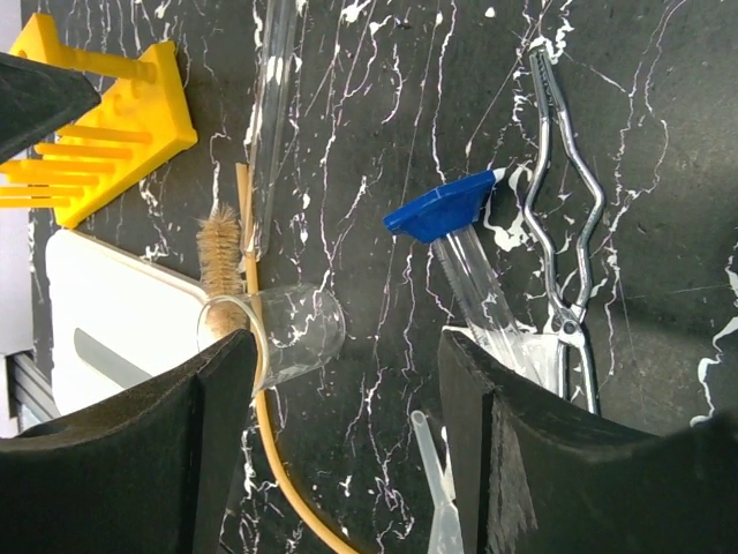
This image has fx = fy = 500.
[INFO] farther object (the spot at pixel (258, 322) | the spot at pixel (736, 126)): The spot at pixel (258, 322).
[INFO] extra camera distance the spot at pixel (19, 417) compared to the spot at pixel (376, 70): 42.5 cm.
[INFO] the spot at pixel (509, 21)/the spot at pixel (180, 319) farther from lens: The spot at pixel (180, 319).
